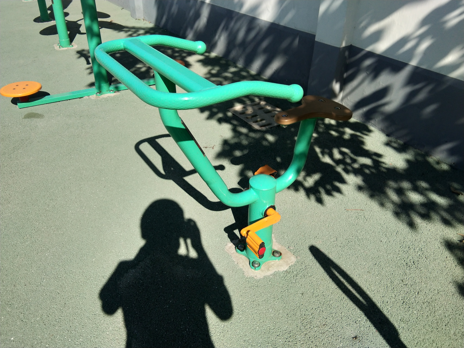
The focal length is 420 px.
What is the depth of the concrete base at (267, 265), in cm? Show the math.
Endpoints: (225, 247), (295, 260)
True span ~ 32.9 cm
Span in the image = sqrt((295 - 225)**2 + (260 - 247)**2) = 71 px
Depth = focal length * true span / span in the image = 420 * 32.9 / 71 = 194.6 cm
